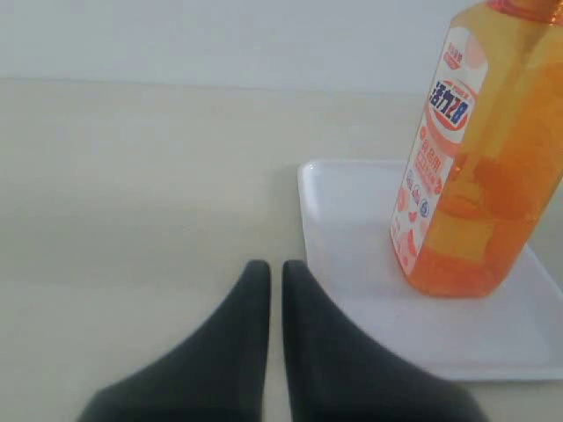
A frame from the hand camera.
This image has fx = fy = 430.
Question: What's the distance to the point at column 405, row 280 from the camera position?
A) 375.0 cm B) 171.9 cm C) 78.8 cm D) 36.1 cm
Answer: D

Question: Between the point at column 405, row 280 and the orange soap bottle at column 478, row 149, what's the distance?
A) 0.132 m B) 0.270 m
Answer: A

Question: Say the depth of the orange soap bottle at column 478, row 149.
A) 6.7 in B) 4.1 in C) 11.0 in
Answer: C

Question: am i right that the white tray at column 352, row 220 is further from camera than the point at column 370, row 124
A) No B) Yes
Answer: A

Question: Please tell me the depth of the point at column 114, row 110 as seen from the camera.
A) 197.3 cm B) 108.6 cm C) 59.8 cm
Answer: C

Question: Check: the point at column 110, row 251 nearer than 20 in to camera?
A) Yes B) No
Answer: A

